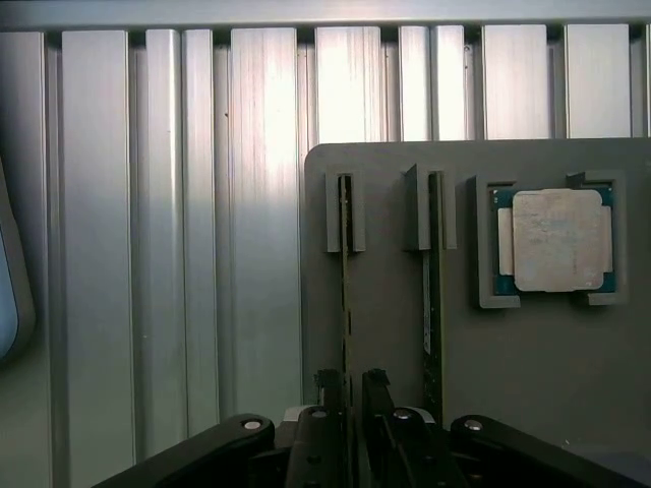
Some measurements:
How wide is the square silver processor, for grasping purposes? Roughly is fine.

0.04 m

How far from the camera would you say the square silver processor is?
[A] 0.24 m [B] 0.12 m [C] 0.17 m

[C]

